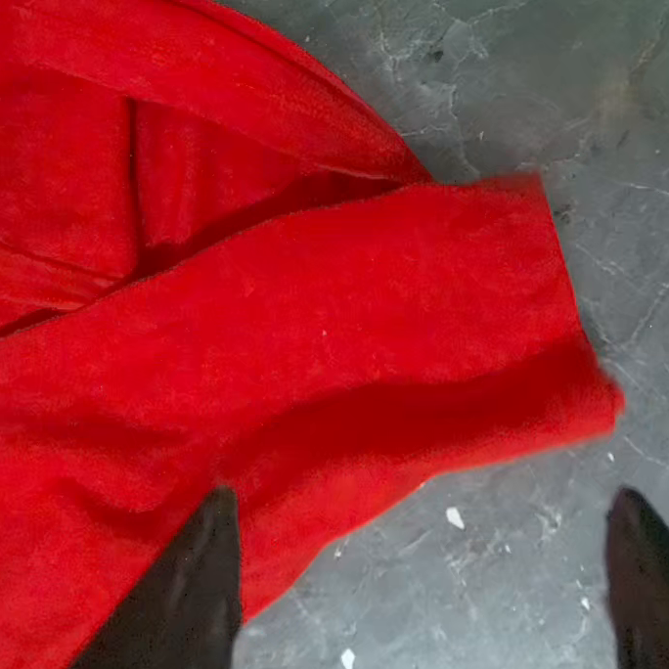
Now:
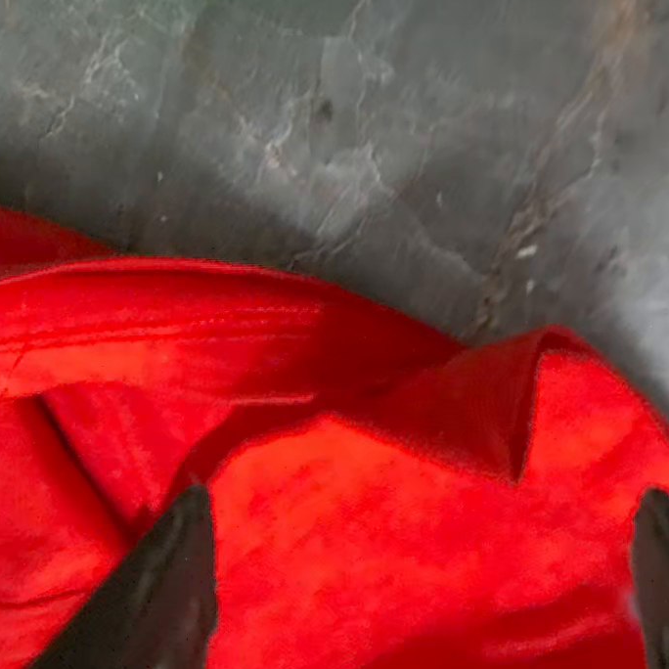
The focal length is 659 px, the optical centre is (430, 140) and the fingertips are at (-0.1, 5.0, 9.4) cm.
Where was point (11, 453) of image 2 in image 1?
[98, 145]
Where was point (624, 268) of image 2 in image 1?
[569, 218]
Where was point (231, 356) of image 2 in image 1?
[332, 143]
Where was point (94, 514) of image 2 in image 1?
[125, 225]
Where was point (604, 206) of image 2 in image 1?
[572, 180]
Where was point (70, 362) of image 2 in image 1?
[199, 94]
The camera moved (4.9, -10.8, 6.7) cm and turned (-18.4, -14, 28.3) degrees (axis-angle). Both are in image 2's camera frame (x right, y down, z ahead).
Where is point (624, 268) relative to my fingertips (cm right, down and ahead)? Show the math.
In image 1: (569, 218)
Lens distortion: small
With the camera's turn undone = (569, 218) rotated by (18.4, 14, -28.3) degrees = (721, -120)
Shift in y = -120 - 268 = -388 px
Pixels from centre = -120 - 140 = -260 px
Depth = (focal length * move down - pixels from centre * move ahead) / shift = (659 * (-10.8) - (-260) * 6.7) / (-388) = (-7117.2 - (-1742)) / (-388) = -5375.2 / (-388) = 13.9 cm
Right of the camera ~ 4.1 cm
Down from the camera ~ 2.5 cm
From the fingertips = (right, down, depth) - fingertips = (4.1, 2.5, 13.9) - (-0.1, 5.0, 9.4) = (4.2, -2.5, 4.5) cm
Is that point where the fingertips would close? no
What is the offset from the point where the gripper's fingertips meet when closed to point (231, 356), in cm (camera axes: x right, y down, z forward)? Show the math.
In image 1: (332, 143)
Lens distortion: small
With the camera's turn undone = (332, 143) rotated by (18.4, 14, -28.3) degrees = (448, -58)
Shift in y = -58 - 356 = -414 px
Pixels from centre = -58 - 140 = -198 px
Depth = (focal length * move down - pixels from centre * move ahead) / shift = (659 * (-10.8) - (-198) * 6.7) / (-414) = (-7117.2 - (-1326.6)) / (-414) = -5790.6 / (-414) = 14.0 cm
Right of the camera ~ -4.2 cm
Down from the camera ~ 4.3 cm
From the fingertips = (right, down, depth) - fingertips = (-4.2, 4.3, 14.0) - (-0.1, 5.0, 9.4) = (-4.1, -0.7, 4.6) cm
Is that point where the fingertips would close? no
